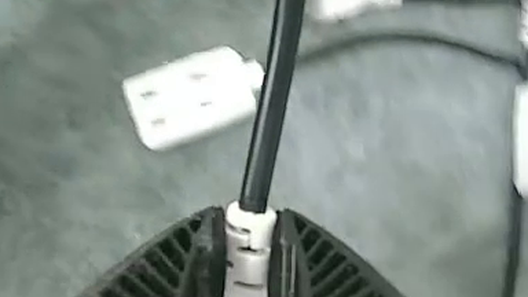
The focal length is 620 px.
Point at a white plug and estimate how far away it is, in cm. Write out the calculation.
Location: (200, 94)
Edges: (184, 58), (211, 132)
Apparent span = sqrt((211 - 184)^2 + (132 - 58)^2) = 79 px
True span ≈ 3.2 cm
Distance from the camera = focal length * true span / apparent span = 620 * 3.2 / 79 = 25.1 cm
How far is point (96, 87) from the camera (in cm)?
26.8
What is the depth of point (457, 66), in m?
0.296
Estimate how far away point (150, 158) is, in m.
0.271
